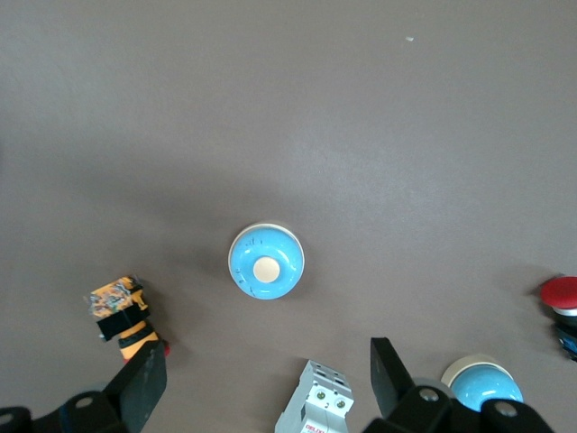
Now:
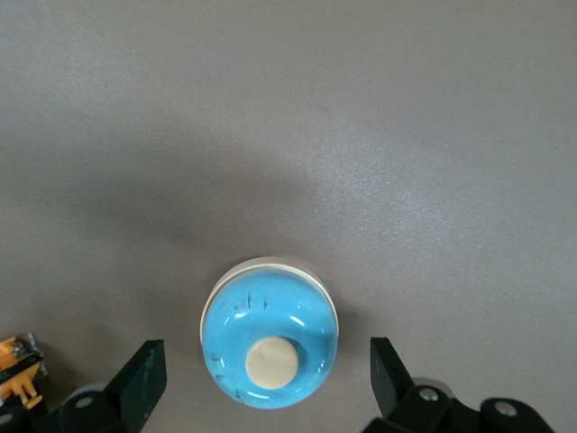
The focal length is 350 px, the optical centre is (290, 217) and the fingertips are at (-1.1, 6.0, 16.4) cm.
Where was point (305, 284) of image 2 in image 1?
[282, 233]
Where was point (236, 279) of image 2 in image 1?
[246, 233]
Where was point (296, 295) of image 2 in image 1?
[277, 238]
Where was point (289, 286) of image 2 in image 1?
[274, 234]
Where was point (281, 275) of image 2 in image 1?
[269, 229]
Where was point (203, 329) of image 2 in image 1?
[230, 259]
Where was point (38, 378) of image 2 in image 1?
[142, 296]
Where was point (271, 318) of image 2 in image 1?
[265, 248]
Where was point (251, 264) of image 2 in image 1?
[253, 225]
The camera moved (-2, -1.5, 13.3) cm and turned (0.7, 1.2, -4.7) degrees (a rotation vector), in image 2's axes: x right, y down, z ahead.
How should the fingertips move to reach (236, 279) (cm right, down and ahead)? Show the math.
Match in image 1: (246, 233)
Lens distortion: small
With the camera's turn undone = (246, 233) rotated by (-0.7, -1.2, 4.7) degrees = (237, 233)
Disparity in y = 233 - 279 = -46 px
Pixels from centre = 233 - 217 = 16 px
Depth = (focal length * move down - pixels from centre * move ahead) / disparity = (350 * (-1.5) - 16 * 13.3) / (-46) = (-525 - 212.8) / (-46) = -737.8 / (-46) = 16.0 cm
Right of the camera = (x - centre x) * depth / focal length = (236 - 290) * 16.0 / 350 = -2.5 cm
Down from the camera = (y - centre y) * depth / focal length = (279 - 217) * 16.0 / 350 = 2.8 cm
From the fingertips = (right, down, depth) - fingertips = (-2.5, 2.8, 16.0) - (-1.1, 6.0, 16.4) = (-1.4, -3.2, -0.4) cm
Between the fingers? no
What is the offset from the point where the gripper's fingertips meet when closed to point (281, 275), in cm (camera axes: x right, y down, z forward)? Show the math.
Match in image 1: (269, 229)
Lens distortion: small
With the camera's turn undone = (269, 229) rotated by (-0.7, -1.2, 4.7) degrees = (261, 231)
Disparity in y = 231 - 275 = -44 px
Pixels from centre = 231 - 217 = 14 px
Depth = (focal length * move down - pixels from centre * move ahead) / disparity = (350 * (-1.5) - 14 * 13.3) / (-44) = (-525 - 186.2) / (-44) = -711.2 / (-44) = 16.2 cm
Right of the camera = (x - centre x) * depth / focal length = (281 - 290) * 16.2 / 350 = -0.4 cm
Down from the camera = (y - centre y) * depth / focal length = (275 - 217) * 16.2 / 350 = 2.7 cm
From the fingertips = (right, down, depth) - fingertips = (-0.4, 2.7, 16.2) - (-1.1, 6.0, 16.4) = (0.7, -3.3, -0.2) cm
Between the fingers? no
